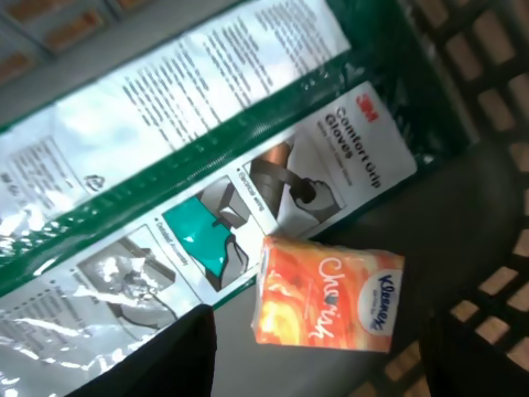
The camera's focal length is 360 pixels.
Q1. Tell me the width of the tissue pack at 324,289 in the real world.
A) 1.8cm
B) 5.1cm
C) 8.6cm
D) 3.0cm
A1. B

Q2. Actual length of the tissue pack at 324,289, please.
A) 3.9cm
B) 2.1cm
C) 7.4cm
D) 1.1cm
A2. C

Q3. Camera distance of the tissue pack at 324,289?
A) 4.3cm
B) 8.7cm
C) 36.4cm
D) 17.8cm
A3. D

